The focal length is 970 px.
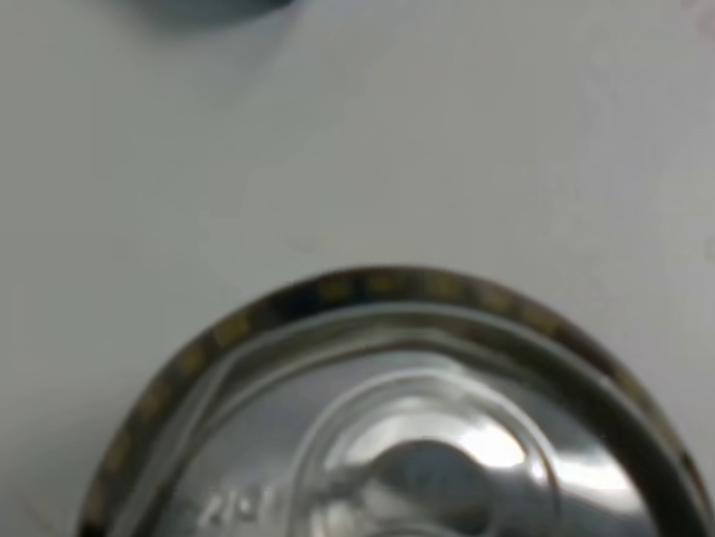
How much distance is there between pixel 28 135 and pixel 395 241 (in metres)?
0.081

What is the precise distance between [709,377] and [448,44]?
8.5 cm

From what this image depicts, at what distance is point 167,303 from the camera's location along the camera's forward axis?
19.7cm

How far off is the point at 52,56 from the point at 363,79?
6.7cm

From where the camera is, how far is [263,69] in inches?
8.12

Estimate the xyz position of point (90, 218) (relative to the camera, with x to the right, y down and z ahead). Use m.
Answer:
(-0.055, -0.010, 0.200)

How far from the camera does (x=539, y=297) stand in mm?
197

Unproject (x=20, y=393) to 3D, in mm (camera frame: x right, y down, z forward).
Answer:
(-67, 25, 194)

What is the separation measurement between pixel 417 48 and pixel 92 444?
0.346 feet

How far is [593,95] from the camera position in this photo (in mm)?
205

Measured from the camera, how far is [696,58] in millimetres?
206

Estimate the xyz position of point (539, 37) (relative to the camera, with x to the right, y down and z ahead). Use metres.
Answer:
(0.038, -0.049, 0.207)

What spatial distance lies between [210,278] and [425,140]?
2.08 inches

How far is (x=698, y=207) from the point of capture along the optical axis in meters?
0.200

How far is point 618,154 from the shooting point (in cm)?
20.2

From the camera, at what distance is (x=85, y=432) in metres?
0.192

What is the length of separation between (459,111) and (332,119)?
26mm

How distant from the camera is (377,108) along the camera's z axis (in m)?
0.204
